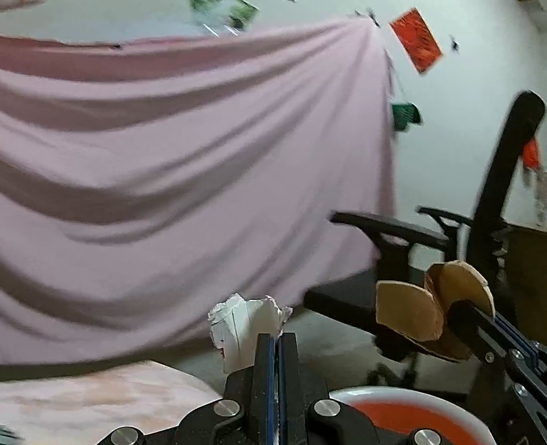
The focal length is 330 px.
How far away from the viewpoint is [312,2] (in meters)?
1.14

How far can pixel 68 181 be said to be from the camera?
763 mm

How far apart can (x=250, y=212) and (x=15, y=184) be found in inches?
29.34

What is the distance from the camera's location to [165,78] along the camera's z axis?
89.4 centimetres

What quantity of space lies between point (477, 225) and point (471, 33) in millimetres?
2098

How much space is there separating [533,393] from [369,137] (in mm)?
1282

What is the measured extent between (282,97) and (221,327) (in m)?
1.06

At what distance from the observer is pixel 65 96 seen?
2.447 feet

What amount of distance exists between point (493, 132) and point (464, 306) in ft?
7.90

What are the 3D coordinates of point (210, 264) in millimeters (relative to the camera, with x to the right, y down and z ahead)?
(-199, 130, 1002)

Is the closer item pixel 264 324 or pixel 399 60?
pixel 264 324

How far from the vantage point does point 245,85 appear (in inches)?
40.47

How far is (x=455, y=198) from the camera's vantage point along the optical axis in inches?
65.60

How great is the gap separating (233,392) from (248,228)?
3.208 ft

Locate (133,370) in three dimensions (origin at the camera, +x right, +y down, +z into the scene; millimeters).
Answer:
(-166, 170, 331)

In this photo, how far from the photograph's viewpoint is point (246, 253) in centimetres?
105.2

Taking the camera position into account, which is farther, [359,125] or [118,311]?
[359,125]

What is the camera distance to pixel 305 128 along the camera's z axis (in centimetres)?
114.0

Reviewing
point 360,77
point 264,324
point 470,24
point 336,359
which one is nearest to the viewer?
point 264,324

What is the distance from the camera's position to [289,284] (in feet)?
3.83

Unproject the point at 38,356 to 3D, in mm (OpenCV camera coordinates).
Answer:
(-703, 375, 722)

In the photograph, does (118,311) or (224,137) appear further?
(224,137)

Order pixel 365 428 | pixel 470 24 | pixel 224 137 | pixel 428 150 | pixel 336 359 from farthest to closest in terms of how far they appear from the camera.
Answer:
pixel 470 24, pixel 428 150, pixel 336 359, pixel 224 137, pixel 365 428
